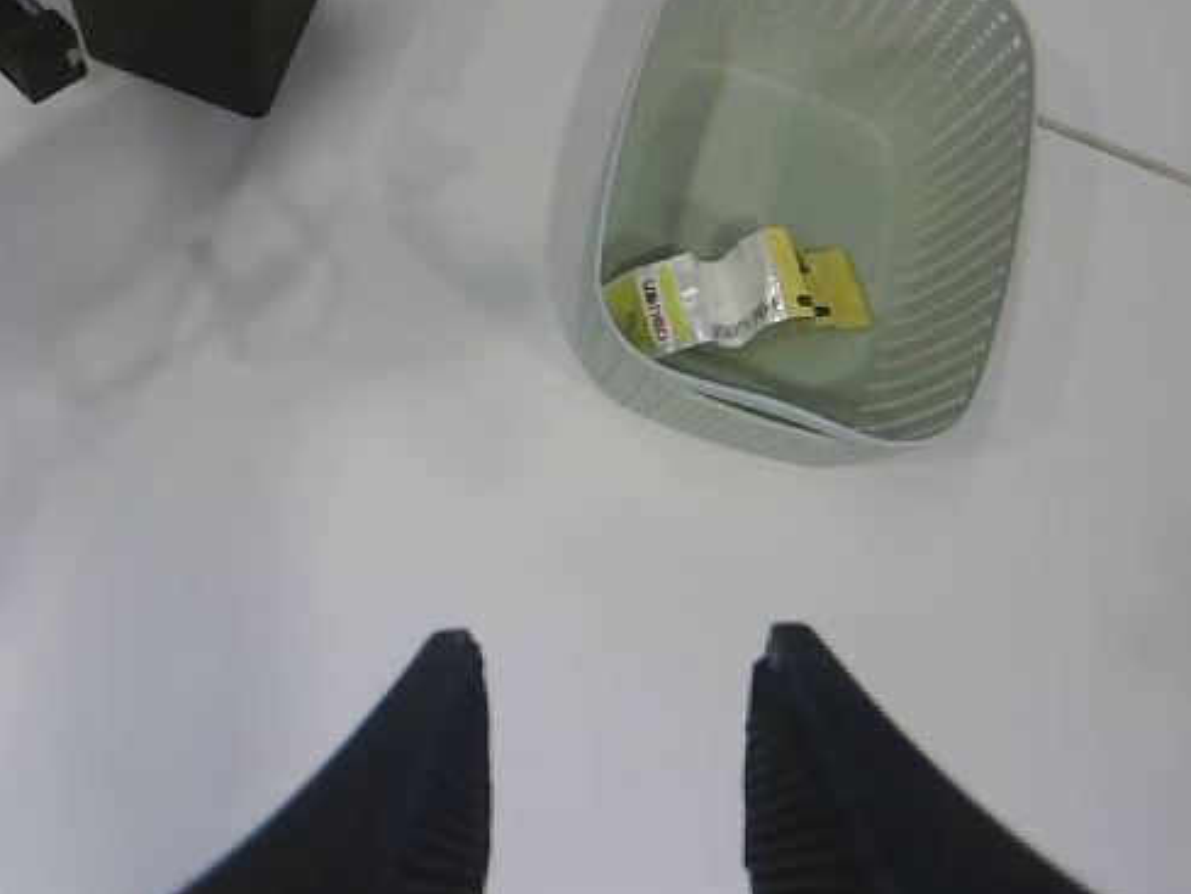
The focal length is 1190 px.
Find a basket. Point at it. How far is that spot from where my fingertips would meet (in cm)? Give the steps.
Where the fingertips would meet: at (614, 663), depth ≈ 12.1 cm
Basket: at (824, 93), depth ≈ 55.0 cm
Ahead = object depth − fingertip depth = 55.0 − 12.1 = 42.9 cm
Right of the fingertips ≈ 9.2 cm
Down from the fingertips ≈ -17.2 cm
Straight-line distance = √(ahead² + right² + down²) = √(42.9² + 9.2² + (-17.2)²) = 47.1 cm
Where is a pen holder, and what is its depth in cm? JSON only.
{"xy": [208, 25], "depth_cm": 43.6}
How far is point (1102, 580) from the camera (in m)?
0.518
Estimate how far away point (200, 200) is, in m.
0.481
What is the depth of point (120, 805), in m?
0.416
